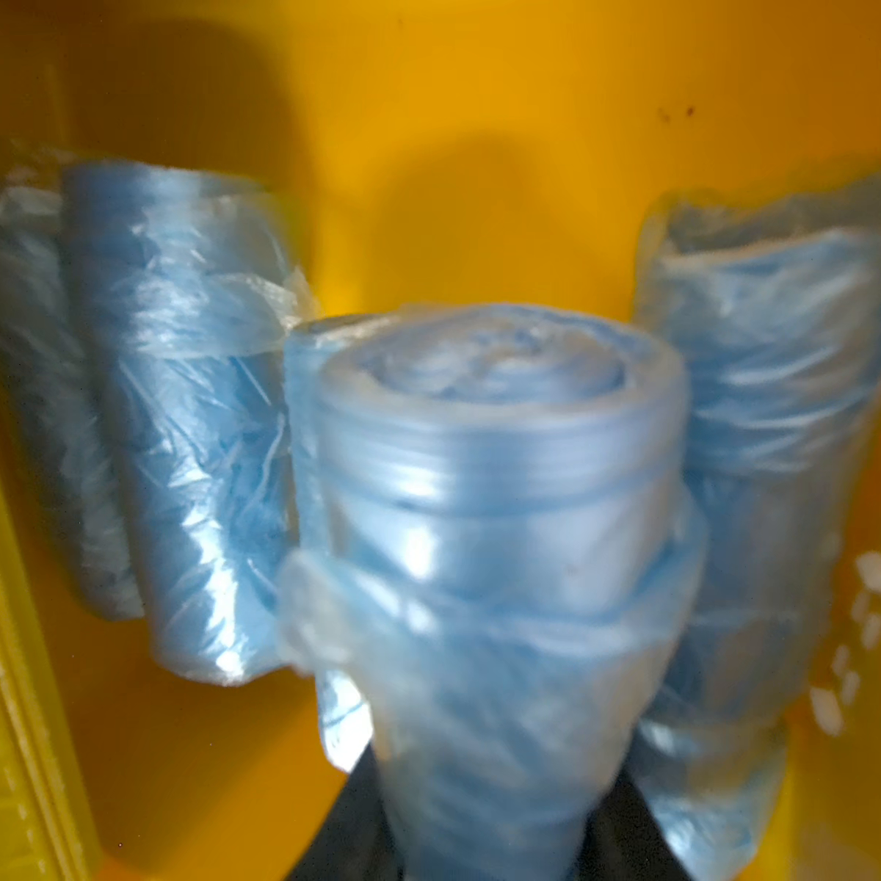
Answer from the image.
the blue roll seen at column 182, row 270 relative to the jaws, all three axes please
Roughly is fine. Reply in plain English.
To get to the blue roll seen at column 182, row 270: 59 mm to the left, 73 mm up and 34 mm forward.
